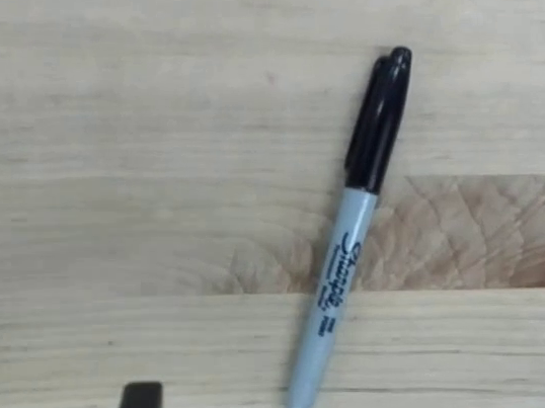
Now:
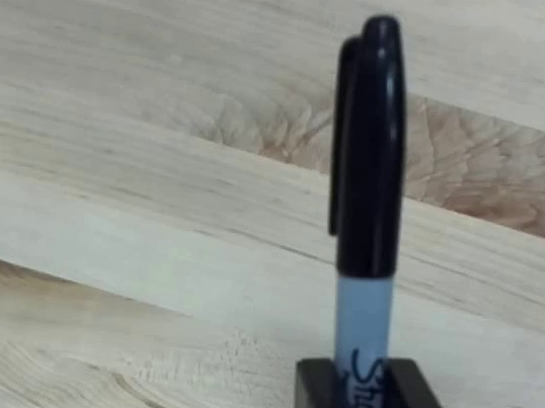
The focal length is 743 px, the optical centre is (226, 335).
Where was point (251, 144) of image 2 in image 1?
[277, 283]
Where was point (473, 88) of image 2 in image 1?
[501, 151]
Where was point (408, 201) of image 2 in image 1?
[471, 293]
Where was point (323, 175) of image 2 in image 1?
[367, 292]
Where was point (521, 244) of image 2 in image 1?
out of view
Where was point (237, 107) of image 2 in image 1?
[250, 247]
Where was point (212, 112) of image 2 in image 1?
[222, 261]
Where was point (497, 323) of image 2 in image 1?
out of view
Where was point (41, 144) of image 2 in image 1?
[25, 360]
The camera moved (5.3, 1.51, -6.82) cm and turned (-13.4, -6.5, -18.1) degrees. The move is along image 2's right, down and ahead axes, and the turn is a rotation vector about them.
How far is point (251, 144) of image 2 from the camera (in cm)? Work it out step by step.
In image 1: (277, 283)
Lens distortion: small
Without the rotation = (277, 283) rotated by (13.4, 6.5, 18.1) degrees = (409, 136)
Disparity in x = 409 - 251 = 158 px
Pixels from centre = 409 - 226 = 183 px
Depth = (focal length · move right - pixels from centre · move ahead) / disparity = (743 · 5.3 - 183 · (-6.82)) / 158 = (3937.9 - (-1248.06)) / 158 = 5185.96 / 158 = 32.8 cm
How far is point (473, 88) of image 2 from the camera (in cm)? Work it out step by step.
In image 1: (501, 151)
Lens distortion: small
Without the rotation = (501, 151) rotated by (13.4, 6.5, 18.1) degrees = (707, 64)
Disparity in x = 707 - 473 = 234 px
Pixels from centre = 707 - 226 = 481 px
Depth = (focal length · move right - pixels from centre · move ahead) / disparity = (743 · 5.3 - 481 · (-6.82)) / 234 = (3937.9 - (-3280.42)) / 234 = 7218.32 / 234 = 30.8 cm
